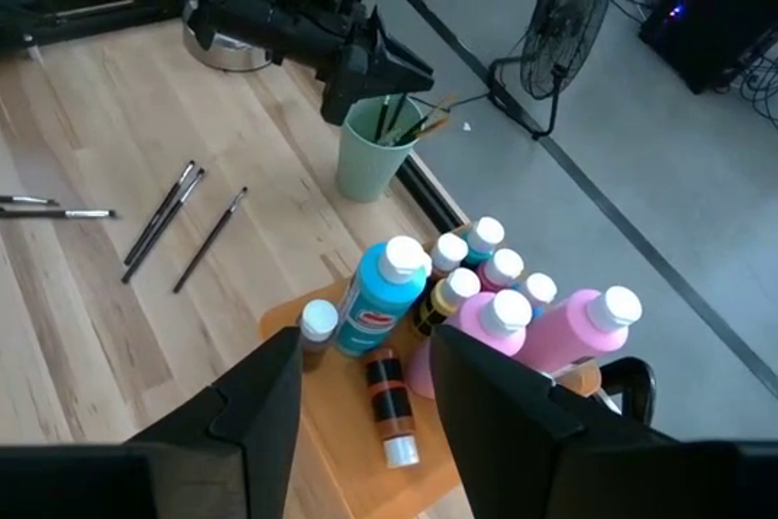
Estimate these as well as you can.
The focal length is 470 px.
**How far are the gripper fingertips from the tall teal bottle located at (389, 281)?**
8.7 inches

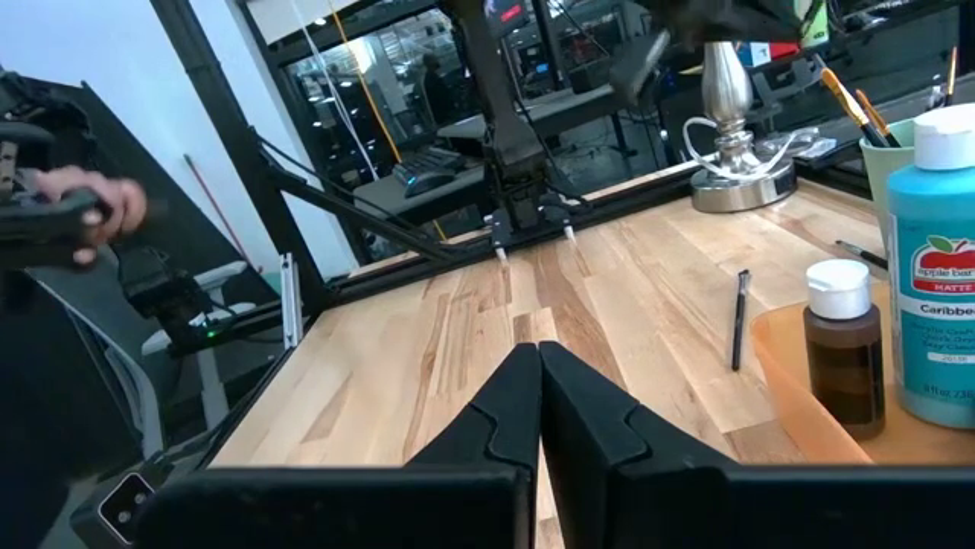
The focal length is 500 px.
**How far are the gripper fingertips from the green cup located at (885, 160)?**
15.3 inches

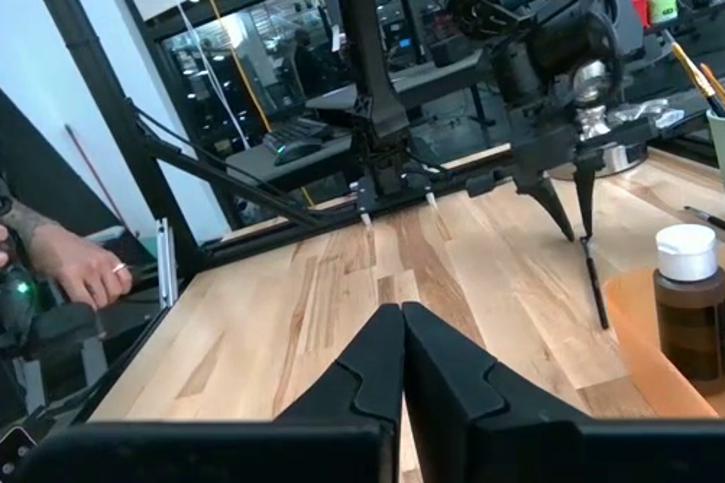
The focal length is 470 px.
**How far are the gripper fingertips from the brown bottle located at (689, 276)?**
8.4 inches

